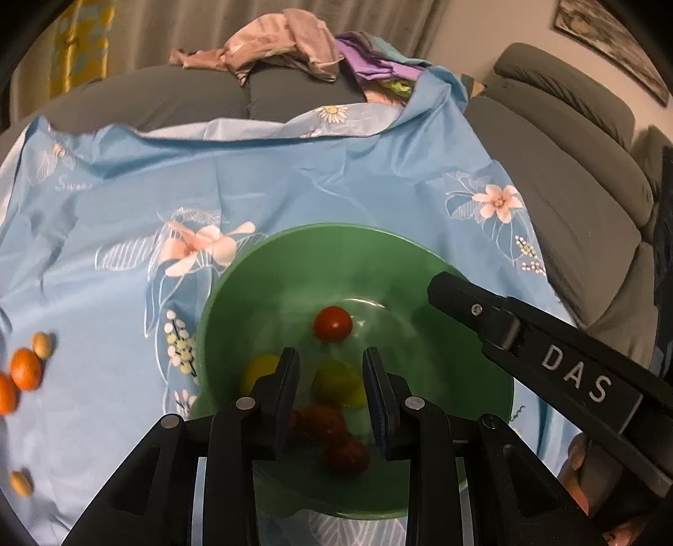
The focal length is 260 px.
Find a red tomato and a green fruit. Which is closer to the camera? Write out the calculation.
Red tomato: at (332, 325), depth: about 20.6 cm
Green fruit: at (337, 384), depth: about 16.5 cm
Comparison: 16.5 < 20.6
Closer: green fruit
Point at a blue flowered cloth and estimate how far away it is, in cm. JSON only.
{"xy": [120, 230], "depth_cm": 23.5}
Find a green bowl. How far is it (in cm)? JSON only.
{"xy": [263, 305], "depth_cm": 19.5}
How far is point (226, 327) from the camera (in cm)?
14.9
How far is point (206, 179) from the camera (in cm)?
33.3
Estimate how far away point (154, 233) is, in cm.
20.9
